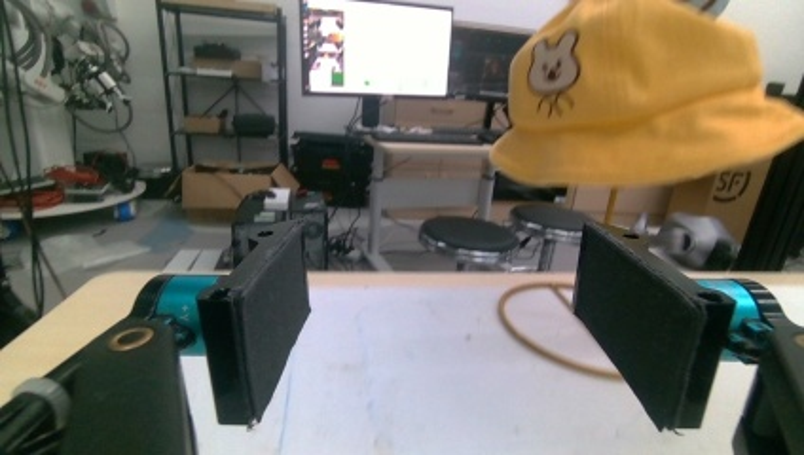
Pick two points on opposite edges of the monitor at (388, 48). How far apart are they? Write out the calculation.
Real span ≈ 59.1 cm
Endpoints: (302, 48), (448, 48)
Span in the image = 448 - 302 = 146 px
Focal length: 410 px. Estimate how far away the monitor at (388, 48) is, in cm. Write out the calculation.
Distance from the camera = focal length · real span / span in the image = 410 · 59.1 / 146 = 166.0 cm
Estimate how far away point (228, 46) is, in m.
2.721
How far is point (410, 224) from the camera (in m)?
2.595
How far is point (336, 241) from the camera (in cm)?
213.4
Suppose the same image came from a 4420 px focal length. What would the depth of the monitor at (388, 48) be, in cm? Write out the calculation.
Distance from the camera = focal length · real span / span in the image = 4420 · 59.1 / 146 = 1789.2 cm
